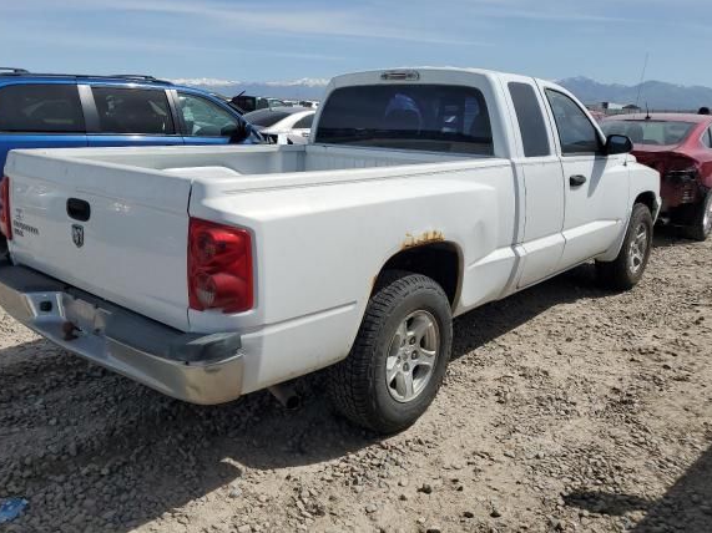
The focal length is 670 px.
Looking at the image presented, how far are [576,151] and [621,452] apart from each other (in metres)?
2.39

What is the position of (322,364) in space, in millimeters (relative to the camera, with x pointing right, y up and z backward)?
(-149, -432, -2941)

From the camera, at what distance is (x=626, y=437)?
3582mm

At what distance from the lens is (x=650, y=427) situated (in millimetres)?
3699

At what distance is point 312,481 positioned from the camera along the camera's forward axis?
3104mm

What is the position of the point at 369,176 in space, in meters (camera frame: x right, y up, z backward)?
(0.06, 0.42, -3.12)

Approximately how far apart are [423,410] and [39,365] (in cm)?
240

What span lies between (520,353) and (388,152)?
5.51ft

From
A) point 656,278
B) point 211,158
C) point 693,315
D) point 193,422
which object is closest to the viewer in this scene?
point 193,422

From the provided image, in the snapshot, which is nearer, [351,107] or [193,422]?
[193,422]

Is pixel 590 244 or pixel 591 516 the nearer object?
pixel 591 516

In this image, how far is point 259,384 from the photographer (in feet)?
8.87

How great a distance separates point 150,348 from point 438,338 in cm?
162

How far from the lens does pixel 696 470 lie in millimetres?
3286

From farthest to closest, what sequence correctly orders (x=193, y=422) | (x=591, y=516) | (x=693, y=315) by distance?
(x=693, y=315) → (x=193, y=422) → (x=591, y=516)

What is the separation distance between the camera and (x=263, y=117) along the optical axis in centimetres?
1166

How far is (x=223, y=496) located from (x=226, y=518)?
165 millimetres

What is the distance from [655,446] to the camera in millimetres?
3496

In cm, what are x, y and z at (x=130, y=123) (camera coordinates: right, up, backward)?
(-249, 158, -737)

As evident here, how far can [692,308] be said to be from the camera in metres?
5.82

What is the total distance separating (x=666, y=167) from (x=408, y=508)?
21.7 ft

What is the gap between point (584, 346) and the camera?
16.0 feet

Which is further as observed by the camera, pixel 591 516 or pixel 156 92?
pixel 156 92
